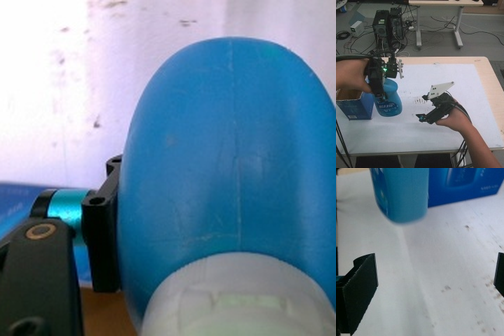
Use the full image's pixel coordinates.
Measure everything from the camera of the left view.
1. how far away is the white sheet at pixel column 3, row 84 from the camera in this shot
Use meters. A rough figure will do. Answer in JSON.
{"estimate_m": 0.36}
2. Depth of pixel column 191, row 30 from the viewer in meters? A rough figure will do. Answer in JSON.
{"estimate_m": 0.31}
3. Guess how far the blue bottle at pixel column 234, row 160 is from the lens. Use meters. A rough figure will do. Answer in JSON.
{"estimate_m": 0.07}
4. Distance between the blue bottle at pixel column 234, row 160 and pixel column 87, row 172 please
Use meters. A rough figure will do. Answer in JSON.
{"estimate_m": 0.32}
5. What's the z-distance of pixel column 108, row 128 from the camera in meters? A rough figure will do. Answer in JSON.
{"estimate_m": 0.35}
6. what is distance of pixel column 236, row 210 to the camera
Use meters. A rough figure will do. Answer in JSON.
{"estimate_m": 0.07}
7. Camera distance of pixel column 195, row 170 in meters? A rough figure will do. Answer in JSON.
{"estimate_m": 0.07}
